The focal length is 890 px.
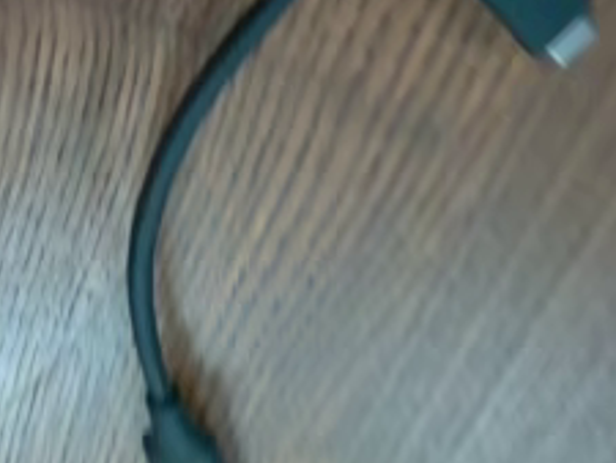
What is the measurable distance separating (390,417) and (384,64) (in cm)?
7.3

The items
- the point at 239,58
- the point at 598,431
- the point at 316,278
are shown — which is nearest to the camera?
the point at 239,58

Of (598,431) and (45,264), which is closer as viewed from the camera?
(45,264)

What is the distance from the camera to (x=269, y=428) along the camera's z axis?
0.18 m

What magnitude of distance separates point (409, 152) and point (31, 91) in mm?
61

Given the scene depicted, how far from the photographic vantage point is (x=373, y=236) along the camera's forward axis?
15.7 cm

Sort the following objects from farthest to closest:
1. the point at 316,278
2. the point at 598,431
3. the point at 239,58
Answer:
the point at 598,431, the point at 316,278, the point at 239,58

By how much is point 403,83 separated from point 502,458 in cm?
8.8

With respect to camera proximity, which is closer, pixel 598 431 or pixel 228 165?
pixel 228 165

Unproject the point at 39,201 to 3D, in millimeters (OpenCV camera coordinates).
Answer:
(-44, -5, 147)

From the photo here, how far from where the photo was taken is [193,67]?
13.9 cm

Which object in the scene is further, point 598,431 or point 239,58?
point 598,431

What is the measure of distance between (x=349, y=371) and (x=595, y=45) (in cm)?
7.3

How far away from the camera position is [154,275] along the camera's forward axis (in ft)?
0.51

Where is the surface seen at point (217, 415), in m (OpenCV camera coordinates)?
(-0.018, 0.036, 0.173)

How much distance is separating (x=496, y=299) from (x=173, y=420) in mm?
65

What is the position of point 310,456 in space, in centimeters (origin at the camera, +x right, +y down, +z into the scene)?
(0.1, 4.7, 18.1)

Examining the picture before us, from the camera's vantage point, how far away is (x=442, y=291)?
16.4cm

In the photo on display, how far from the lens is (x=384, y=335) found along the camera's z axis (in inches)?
6.61

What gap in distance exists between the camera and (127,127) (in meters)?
0.14

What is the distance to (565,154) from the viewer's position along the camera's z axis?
15.3 centimetres

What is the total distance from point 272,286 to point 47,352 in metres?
0.04

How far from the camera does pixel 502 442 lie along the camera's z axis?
0.18 m
